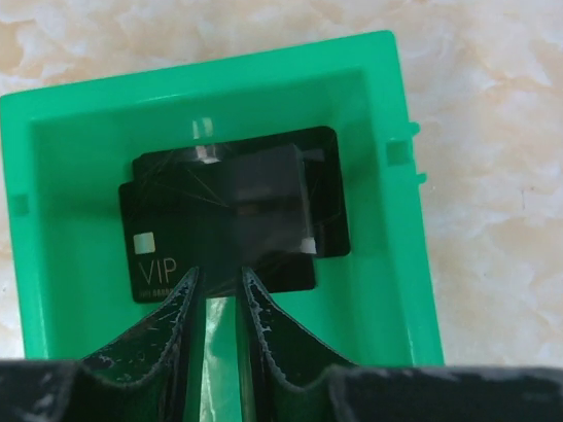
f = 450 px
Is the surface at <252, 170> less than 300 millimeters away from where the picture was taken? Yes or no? Yes
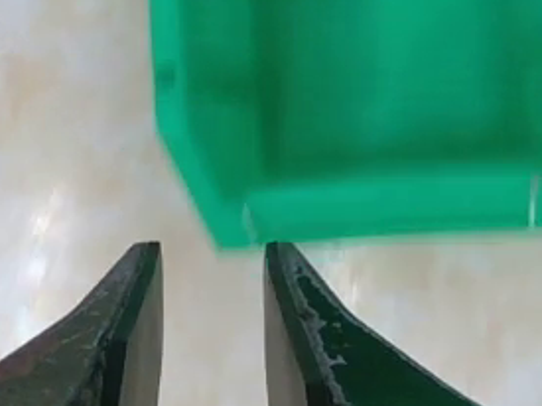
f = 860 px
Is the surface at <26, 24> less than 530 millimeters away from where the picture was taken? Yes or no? Yes
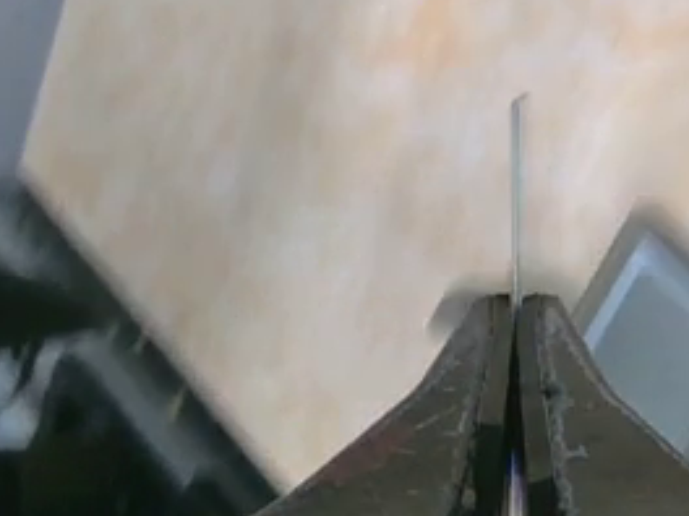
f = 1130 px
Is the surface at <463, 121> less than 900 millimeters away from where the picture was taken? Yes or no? Yes
